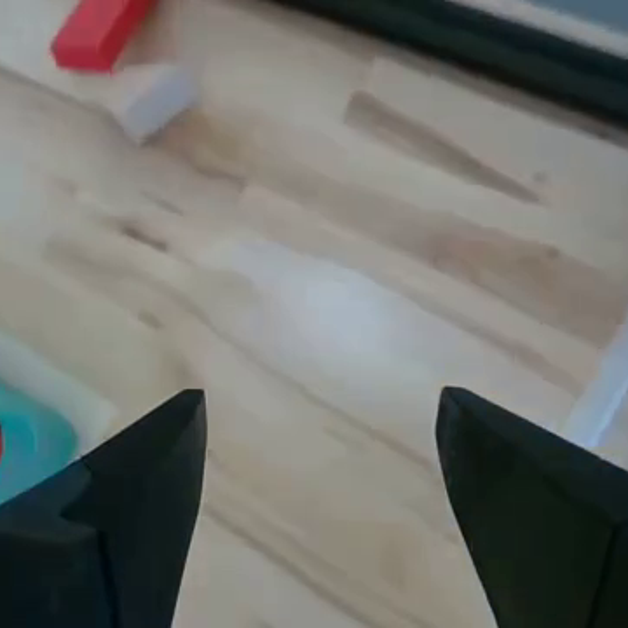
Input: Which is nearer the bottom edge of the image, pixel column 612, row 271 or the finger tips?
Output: The finger tips are nearer the bottom of the image than pixel column 612, row 271.
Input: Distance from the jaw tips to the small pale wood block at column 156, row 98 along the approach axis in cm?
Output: Roughly 21.2 cm ahead of the tips.
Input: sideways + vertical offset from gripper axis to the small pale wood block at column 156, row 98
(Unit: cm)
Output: That's 7.1 cm to the left and 5.9 cm up.
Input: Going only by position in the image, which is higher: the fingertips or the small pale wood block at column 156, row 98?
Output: In the image, the small pale wood block at column 156, row 98 appears higher than the fingertips.
